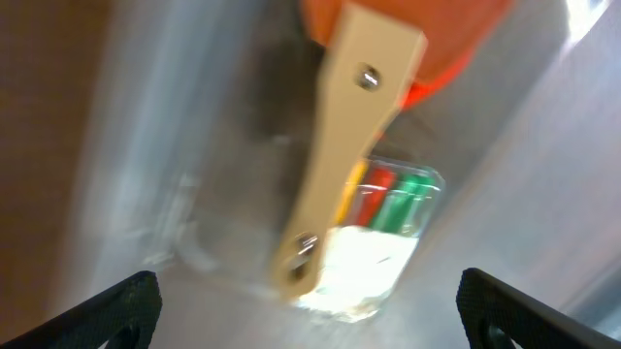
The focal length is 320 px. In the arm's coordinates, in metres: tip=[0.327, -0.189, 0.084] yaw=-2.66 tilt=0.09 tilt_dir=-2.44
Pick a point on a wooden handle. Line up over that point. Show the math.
Wooden handle: pixel (375, 49)
Going straight down, the gripper lands at: (296, 162)
Error right in the picture ≈ 0.030 m
Error up in the picture ≈ 0.063 m
Picture right, in the arm's axes = (cos(yaw), sin(yaw)) = (cos(-2.66), sin(-2.66)) = (-0.886, -0.463)
Picture up, in the arm's axes = (-sin(yaw), cos(yaw)) = (0.463, -0.886)
Move = error right * picture right + error up * picture up = 0.030 * (-0.886, -0.463) + 0.063 * (0.463, -0.886) = (0.003, -0.070) m
Target = tip + move = (0.327, -0.189) + (0.003, -0.070) = (0.330, -0.259) m
Distance to move = sqrt(0.003^2 + (-0.070)^2) = 0.070 m
Lined up to begin with (within 0.02 m)? 0.070 >= 0.02, so no
